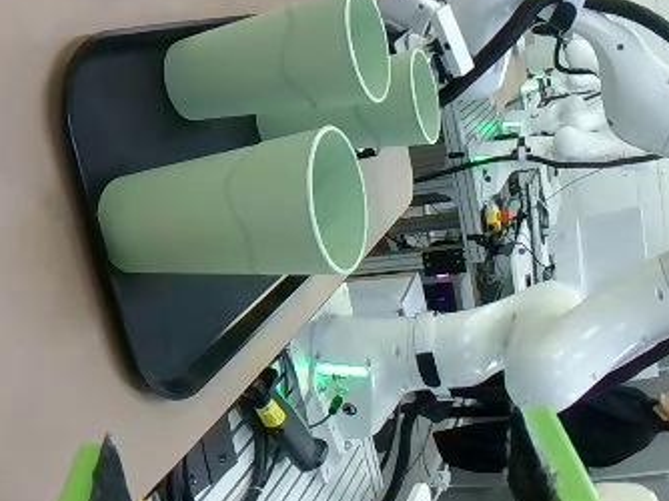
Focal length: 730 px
**The spot at pixel (265, 381) — depth? Tell me briefly.**
The camera is 34.0 inches from the spot at pixel (265, 381).

**What distance separates the spot at pixel (221, 105) from the camera? Tell me briefly.**
21.0 inches.

**Which is nearest the camera out of the spot at pixel (107, 117) and the spot at pixel (353, 487)? Tell me briefly.**
The spot at pixel (107, 117), it seems.

**Need depth of the spot at pixel (371, 65) from the camera. Tell me briefly.**
The depth is 21.1 inches.

